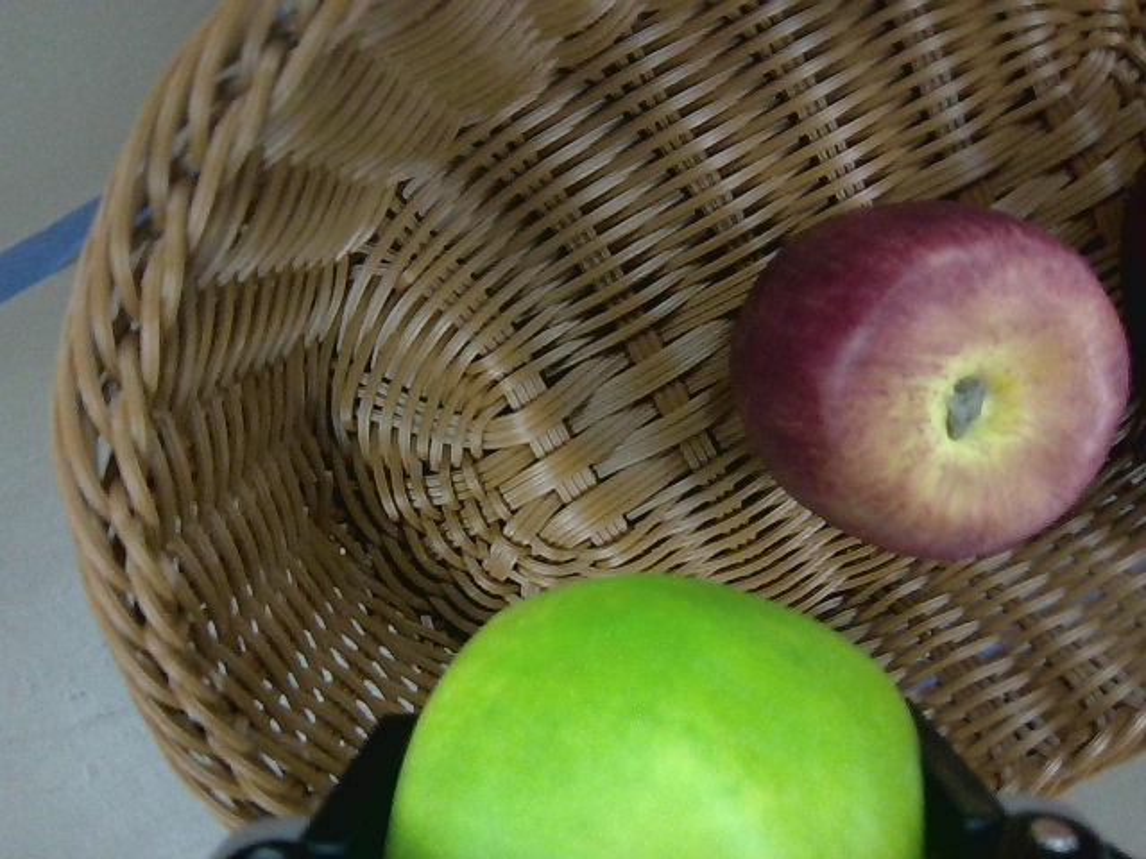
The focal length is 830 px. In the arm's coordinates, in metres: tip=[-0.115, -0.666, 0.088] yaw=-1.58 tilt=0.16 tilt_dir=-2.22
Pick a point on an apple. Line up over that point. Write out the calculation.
Apple: at (933, 362)
Where the gripper would land: (585, 580)
Gap right in the image ≈ 0.058 m
Gap up in the image ≈ 0.068 m
Image right, in the arm's axes = (cos(yaw), sin(yaw)) = (cos(-1.58), sin(-1.58)) = (-0.009, -1.000)
Image up, in the arm's axes = (-sin(yaw), cos(yaw)) = (1.000, -0.009)
Move = gap right × image right + gap up × image up = 0.058 × (-0.009, -1.000) + 0.068 × (1.000, -0.009) = (0.067, -0.059) m
Goal = tip + move = (-0.115, -0.666) + (0.067, -0.059) = (-0.048, -0.725) m
Length of the move = √(0.067² + (-0.059)²) = 0.089 m
Lined up before the move (within 0.02 m)? 0.089 ≥ 0.02, so no
